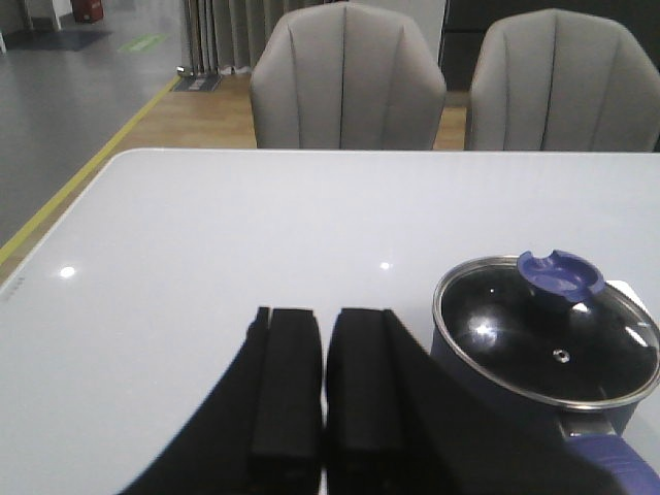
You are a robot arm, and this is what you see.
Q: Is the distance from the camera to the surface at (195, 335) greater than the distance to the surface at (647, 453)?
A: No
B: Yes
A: B: Yes
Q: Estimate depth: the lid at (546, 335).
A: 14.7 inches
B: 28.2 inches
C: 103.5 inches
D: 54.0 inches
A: A: 14.7 inches
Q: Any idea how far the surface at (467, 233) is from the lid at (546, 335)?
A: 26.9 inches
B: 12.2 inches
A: B: 12.2 inches
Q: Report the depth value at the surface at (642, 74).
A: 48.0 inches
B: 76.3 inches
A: A: 48.0 inches
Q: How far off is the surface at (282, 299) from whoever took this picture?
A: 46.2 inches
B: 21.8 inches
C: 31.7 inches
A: B: 21.8 inches
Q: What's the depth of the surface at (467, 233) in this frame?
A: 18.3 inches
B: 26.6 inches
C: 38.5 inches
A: B: 26.6 inches
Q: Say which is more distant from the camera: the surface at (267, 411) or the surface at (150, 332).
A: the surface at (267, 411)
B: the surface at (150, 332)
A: B: the surface at (150, 332)
